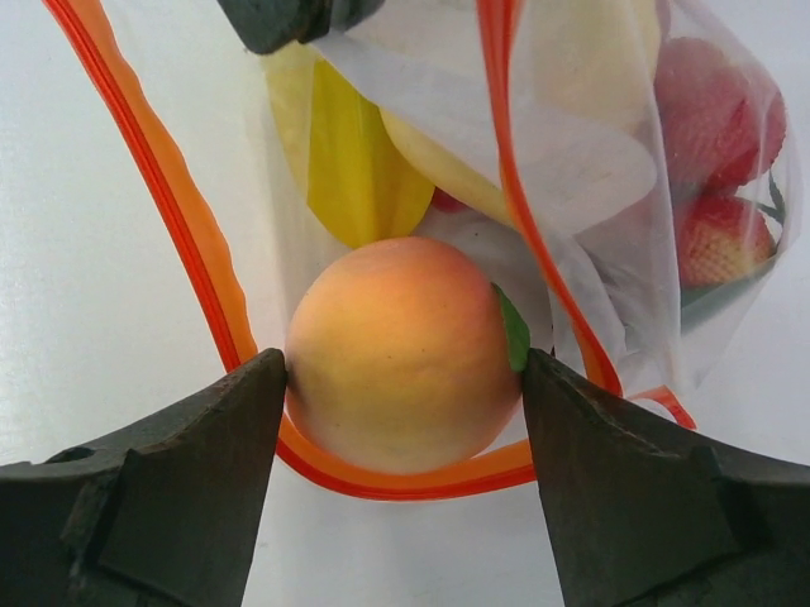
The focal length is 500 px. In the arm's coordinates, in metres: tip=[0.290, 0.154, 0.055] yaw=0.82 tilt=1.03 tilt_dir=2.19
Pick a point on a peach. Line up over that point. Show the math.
Peach: pixel (403, 348)
Spot straight below the gripper: (402, 359)
Error right in the picture ≈ -0.008 m
Error up in the picture ≈ 0.002 m
Picture right, in the arm's axes = (cos(yaw), sin(yaw)) = (cos(0.82), sin(0.82)) = (0.682, 0.731)
Picture up, in the arm's axes = (-sin(yaw), cos(yaw)) = (-0.731, 0.682)
Move = error right · picture right + error up · picture up = -0.008 · (0.682, 0.731) + 0.002 · (-0.731, 0.682) = (-0.007, -0.004) m
New position = tip + move = (0.290, 0.154) + (-0.007, -0.004) = (0.283, 0.150) m
Length of the move = √((-0.007)² + (-0.004)²) = 0.008 m
Lined up before moving (within 0.02 m)? 0.008 < 0.02, so yes
